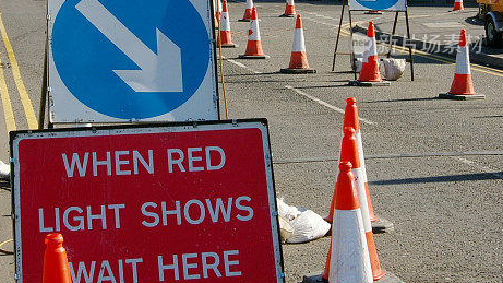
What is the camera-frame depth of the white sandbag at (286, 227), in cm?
737.1
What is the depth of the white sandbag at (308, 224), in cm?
767.2
